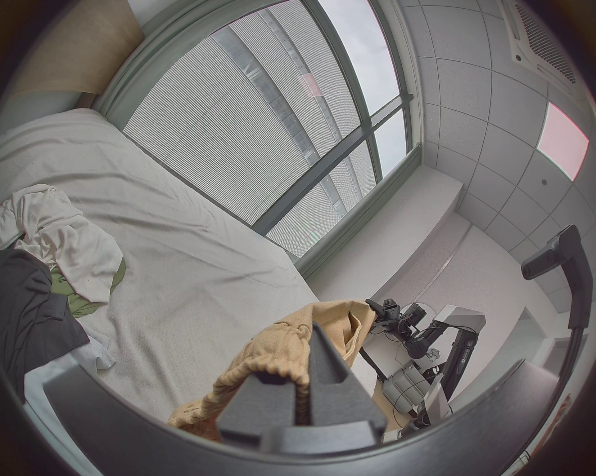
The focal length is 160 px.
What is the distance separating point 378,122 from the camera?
141.8 centimetres

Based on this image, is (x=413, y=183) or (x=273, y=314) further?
(x=413, y=183)

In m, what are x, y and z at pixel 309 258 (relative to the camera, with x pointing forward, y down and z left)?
(2.018, 0.255, -0.147)

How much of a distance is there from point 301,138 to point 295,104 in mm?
299

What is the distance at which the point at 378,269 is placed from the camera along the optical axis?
1939 mm

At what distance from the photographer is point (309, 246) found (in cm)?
207.3

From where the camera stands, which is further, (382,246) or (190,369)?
(382,246)

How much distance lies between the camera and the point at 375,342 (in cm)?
212.0

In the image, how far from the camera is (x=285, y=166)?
1.372m

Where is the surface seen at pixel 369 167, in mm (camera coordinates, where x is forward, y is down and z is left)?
(1856, -911, -921)

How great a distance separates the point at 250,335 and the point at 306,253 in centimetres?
163.5

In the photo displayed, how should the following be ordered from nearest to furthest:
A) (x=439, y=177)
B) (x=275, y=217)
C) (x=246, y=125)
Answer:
(x=246, y=125), (x=275, y=217), (x=439, y=177)

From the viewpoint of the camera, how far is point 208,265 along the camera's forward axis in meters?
0.526

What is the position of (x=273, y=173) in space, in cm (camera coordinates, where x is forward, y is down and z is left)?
(135.4, -57.3, 21.3)

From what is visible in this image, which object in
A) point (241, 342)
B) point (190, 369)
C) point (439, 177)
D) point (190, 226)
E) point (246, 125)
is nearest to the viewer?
point (190, 369)

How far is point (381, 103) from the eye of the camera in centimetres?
143.8

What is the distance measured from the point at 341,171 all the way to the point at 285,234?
0.928m

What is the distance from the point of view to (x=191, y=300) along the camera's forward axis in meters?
0.356

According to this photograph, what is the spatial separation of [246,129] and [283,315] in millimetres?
1233

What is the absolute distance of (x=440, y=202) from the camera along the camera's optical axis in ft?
6.015

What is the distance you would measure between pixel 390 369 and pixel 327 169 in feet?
9.659

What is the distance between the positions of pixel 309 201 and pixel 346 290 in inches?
49.63
